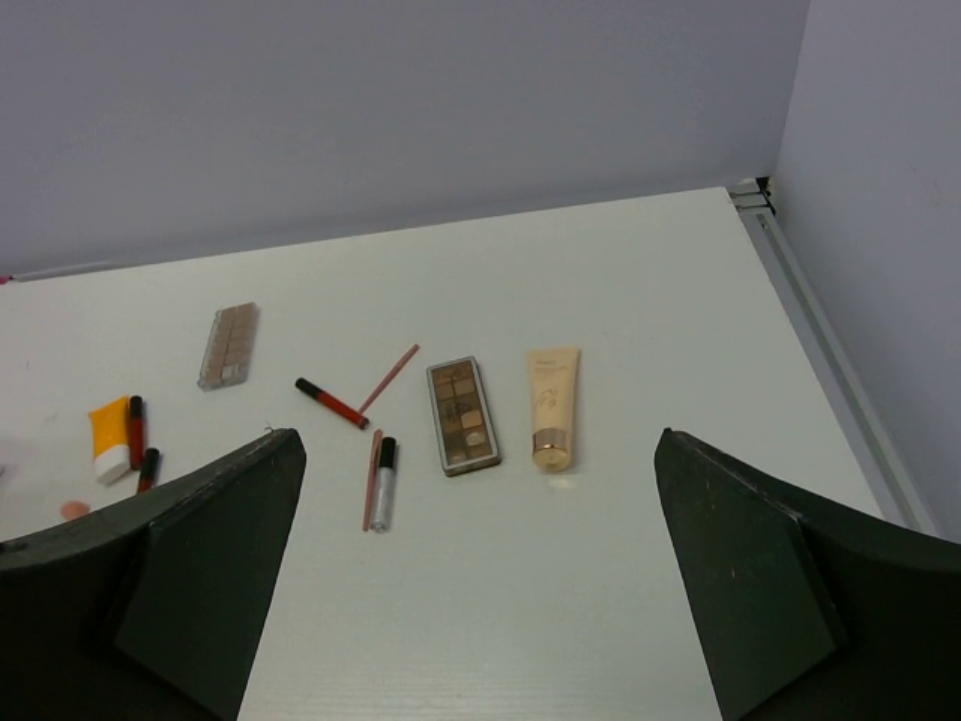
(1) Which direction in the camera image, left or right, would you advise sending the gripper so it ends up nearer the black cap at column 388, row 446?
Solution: Left.
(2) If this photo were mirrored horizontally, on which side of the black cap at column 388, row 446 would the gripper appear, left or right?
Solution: Left.
